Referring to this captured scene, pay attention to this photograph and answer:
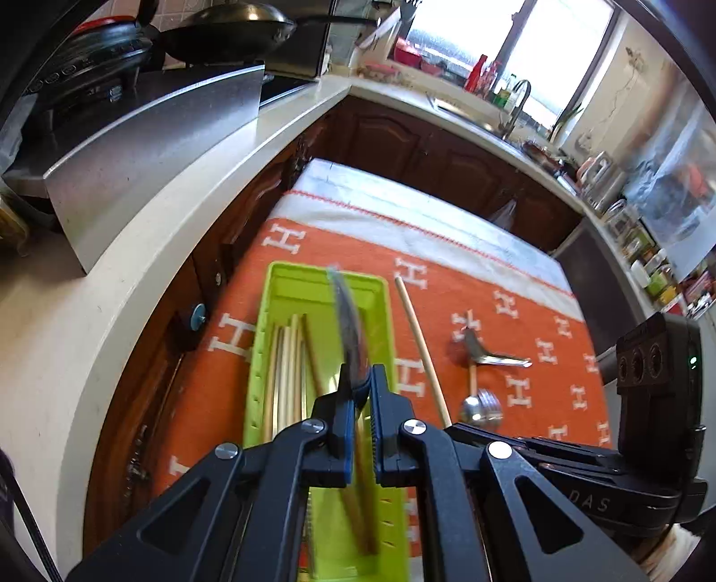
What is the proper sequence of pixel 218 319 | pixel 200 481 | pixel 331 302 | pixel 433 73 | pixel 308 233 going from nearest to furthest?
1. pixel 200 481
2. pixel 218 319
3. pixel 331 302
4. pixel 308 233
5. pixel 433 73

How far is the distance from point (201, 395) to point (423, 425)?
0.204 meters

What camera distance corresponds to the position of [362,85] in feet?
2.385

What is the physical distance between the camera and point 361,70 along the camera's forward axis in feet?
2.890

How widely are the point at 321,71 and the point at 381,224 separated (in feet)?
2.101

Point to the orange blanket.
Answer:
[447,268]

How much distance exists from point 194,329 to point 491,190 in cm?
107.2

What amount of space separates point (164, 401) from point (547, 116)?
1973 millimetres

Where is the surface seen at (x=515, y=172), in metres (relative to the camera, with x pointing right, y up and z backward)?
(0.607, 0.503, -0.839)

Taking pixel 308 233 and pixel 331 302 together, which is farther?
pixel 308 233

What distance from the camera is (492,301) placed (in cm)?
39.1

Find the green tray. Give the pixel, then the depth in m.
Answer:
[274, 313], 0.269 m

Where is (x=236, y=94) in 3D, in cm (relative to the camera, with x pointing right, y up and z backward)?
(-15.0, 26.3, -24.7)

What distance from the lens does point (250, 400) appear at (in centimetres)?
17.8

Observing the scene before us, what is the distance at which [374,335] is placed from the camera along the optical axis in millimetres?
270

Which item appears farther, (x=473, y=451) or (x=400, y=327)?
(x=400, y=327)

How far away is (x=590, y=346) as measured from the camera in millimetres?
433

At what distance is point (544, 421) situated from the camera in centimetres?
29.2

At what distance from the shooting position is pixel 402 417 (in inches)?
3.47

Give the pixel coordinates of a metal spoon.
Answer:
(346, 323)
